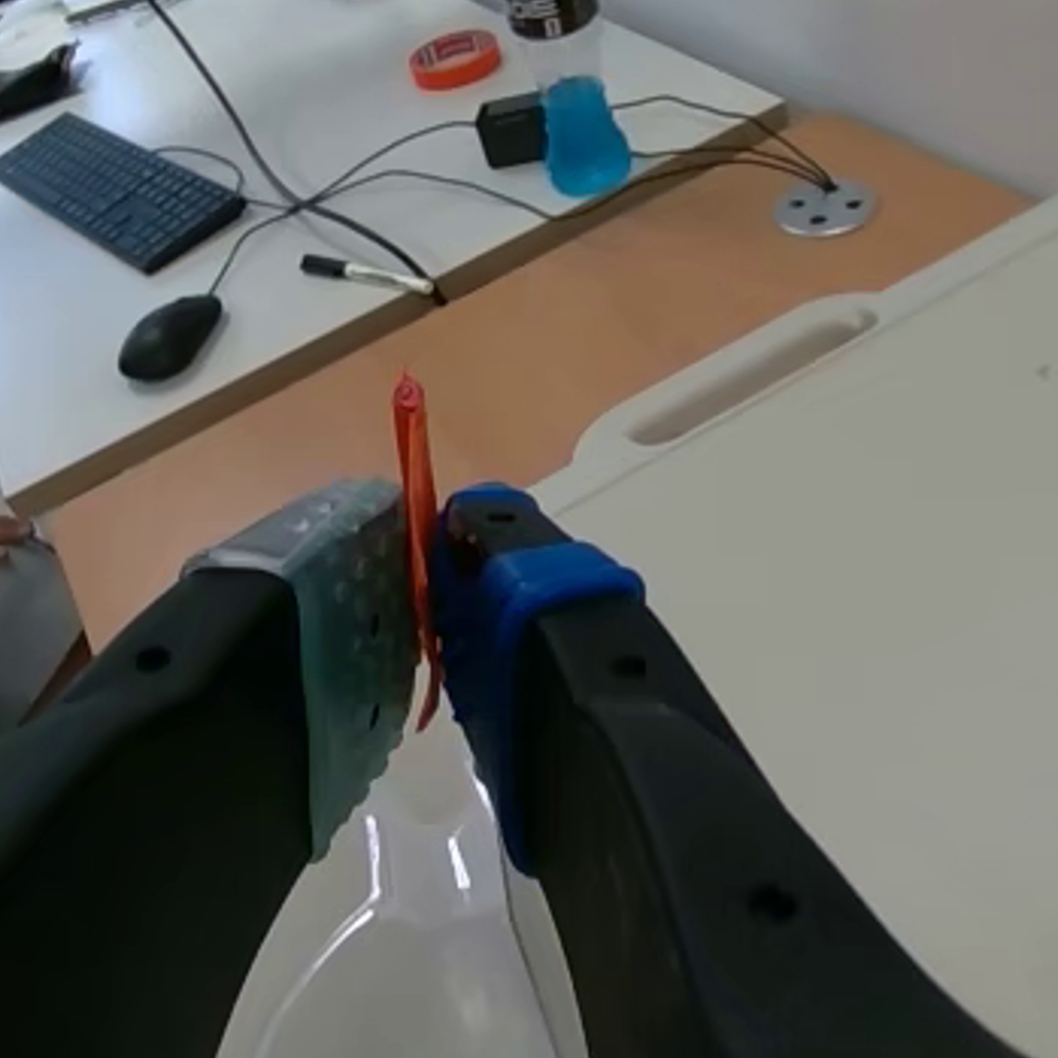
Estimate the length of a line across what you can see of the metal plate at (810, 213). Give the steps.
Physical size ~ 7.0 cm
Opposite edges: (777, 209), (874, 209)
Size in pixels = 874 - 777 = 97 px
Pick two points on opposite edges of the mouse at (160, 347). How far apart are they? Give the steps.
Physical size ~ 9.6 cm
Opposite edges: (130, 378), (214, 294)
Size in pixels = sqrt((214 - 130)**2 + (378 - 294)**2) = 119 px
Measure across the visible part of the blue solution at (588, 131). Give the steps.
Physical size ~ 8.9 cm
Opposite edges: (585, 76), (592, 194)
Size in pixels = sqrt((592 - 585)**2 + (194 - 76)**2) = 118 px
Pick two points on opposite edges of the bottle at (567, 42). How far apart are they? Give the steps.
Physical size ~ 5.8 cm
Opposite edges: (525, 51), (602, 36)
Size in pixels = sqrt((602 - 525)**2 + (51 - 36)**2) = 78 px
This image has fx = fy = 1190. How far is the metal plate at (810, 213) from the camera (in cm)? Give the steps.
Distance from the camera = focal length * physical size / size in pixels = 1190 * 7.0 / 97 = 85.9 cm
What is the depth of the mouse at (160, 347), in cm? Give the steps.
Distance from the camera = focal length * physical size / size in pixels = 1190 * 9.6 / 119 = 96.0 cm
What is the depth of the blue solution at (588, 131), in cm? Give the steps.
Distance from the camera = focal length * physical size / size in pixels = 1190 * 8.9 / 118 = 89.8 cm
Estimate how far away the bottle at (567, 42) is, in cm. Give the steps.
Distance from the camera = focal length * physical size / size in pixels = 1190 * 5.8 / 78 = 88.5 cm
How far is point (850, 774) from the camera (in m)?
0.307
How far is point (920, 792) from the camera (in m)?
0.299
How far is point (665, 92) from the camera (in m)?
1.033
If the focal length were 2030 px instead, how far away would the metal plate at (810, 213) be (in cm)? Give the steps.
Distance from the camera = focal length * physical size / size in pixels = 2030 * 7.0 / 97 = 146.5 cm
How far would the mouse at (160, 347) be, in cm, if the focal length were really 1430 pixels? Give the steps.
Distance from the camera = focal length * physical size / size in pixels = 1430 * 9.6 / 119 = 115.4 cm
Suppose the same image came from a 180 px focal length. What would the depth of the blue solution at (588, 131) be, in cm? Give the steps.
Distance from the camera = focal length * physical size / size in pixels = 180 * 8.9 / 118 = 13.6 cm
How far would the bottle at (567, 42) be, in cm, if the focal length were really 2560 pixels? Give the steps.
Distance from the camera = focal length * physical size / size in pixels = 2560 * 5.8 / 78 = 190.4 cm
